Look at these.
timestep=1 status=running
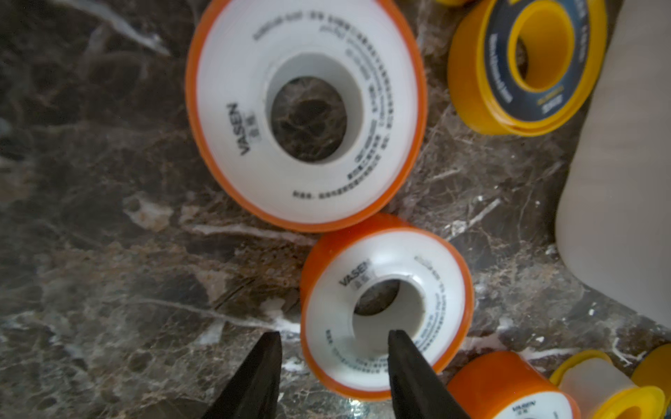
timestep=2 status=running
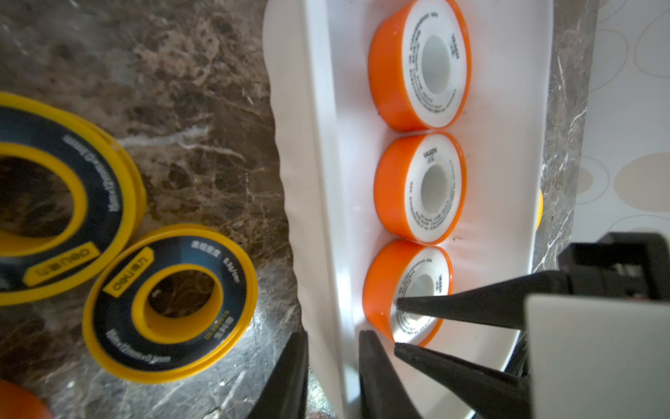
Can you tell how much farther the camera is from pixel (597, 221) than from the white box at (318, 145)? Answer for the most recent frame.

17.9 inches.

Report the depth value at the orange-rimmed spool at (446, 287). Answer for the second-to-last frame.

3.8 inches.

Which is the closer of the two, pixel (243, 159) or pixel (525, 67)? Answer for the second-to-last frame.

Pixel (243, 159).

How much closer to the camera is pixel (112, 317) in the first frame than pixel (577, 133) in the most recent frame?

12.8 inches.

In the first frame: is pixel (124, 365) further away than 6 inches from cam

No.

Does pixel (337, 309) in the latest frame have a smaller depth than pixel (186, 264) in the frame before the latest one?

Yes.

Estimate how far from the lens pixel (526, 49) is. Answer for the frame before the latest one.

4.1 inches.

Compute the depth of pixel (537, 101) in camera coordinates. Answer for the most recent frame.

5.6 inches.

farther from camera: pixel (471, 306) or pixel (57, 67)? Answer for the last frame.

Pixel (471, 306).

